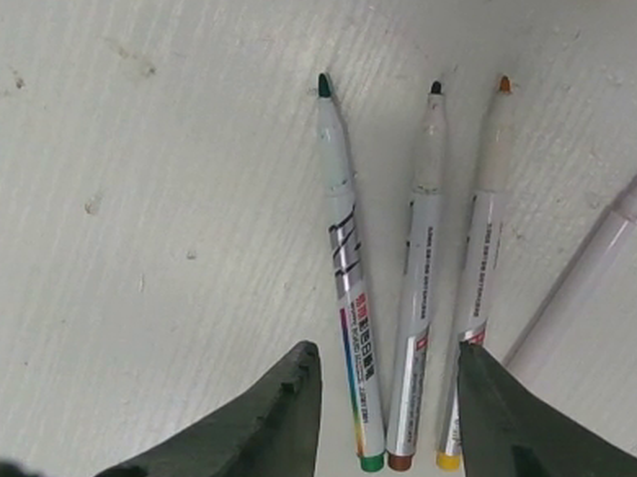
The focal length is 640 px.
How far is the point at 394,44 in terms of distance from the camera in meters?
0.190

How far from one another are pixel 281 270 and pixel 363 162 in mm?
45

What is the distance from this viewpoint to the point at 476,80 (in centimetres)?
18.8

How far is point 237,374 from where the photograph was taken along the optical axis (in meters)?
0.228

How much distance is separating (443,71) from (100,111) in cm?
10.8

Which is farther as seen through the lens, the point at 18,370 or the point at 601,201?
the point at 18,370

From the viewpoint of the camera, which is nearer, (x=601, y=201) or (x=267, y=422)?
(x=267, y=422)

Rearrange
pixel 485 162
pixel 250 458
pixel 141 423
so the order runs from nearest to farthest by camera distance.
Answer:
pixel 250 458 < pixel 485 162 < pixel 141 423

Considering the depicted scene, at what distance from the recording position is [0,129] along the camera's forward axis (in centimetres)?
21.9

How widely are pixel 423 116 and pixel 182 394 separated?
0.428 feet

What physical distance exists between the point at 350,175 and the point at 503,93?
52 mm

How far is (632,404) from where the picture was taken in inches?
8.10

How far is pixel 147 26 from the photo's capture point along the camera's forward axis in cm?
20.2

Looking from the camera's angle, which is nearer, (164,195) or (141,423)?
(164,195)

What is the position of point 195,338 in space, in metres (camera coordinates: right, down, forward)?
(-0.043, 0.035, 0.227)

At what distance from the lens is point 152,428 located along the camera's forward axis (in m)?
0.240

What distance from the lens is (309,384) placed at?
0.414ft

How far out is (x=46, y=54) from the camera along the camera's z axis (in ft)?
0.688

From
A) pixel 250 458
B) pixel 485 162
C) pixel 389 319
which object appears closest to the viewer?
pixel 250 458

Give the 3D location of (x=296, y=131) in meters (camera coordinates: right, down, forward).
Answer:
(-0.006, -0.033, 0.202)

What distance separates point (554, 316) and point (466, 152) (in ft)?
0.199

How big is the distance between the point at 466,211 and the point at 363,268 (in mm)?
38

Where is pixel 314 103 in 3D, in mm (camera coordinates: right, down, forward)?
(-1, -41, 199)
